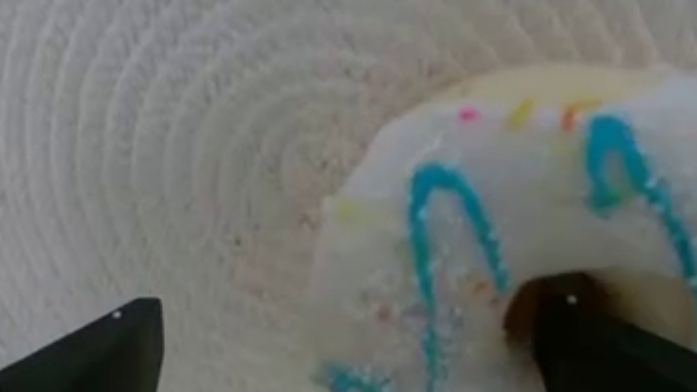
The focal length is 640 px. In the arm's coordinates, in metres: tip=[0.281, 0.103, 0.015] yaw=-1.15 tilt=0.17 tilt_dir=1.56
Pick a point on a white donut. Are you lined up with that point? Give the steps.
White donut: pixel (571, 169)
Spot straight below the gripper: (354, 331)
Gap right in the picture ≈ 0.030 m
Gap up in the picture ≈ 0.030 m
Picture right, in the arm's axes = (cos(yaw), sin(yaw)) = (cos(-1.15), sin(-1.15)) = (0.408, -0.913)
Picture up, in the arm's axes = (-sin(yaw), cos(yaw)) = (0.913, 0.408)
Move = gap right * picture right + gap up * picture up = 0.030 * (0.408, -0.913) + 0.030 * (0.913, 0.408) = (0.040, -0.015) m
Goal = tip + move = (0.281, 0.103) + (0.040, -0.015) = (0.321, 0.088) m
Length of the move = sqrt(0.040^2 + (-0.015)^2) = 0.043 m
Lined up (within 0.02 m)? 0.043 >= 0.02, so no
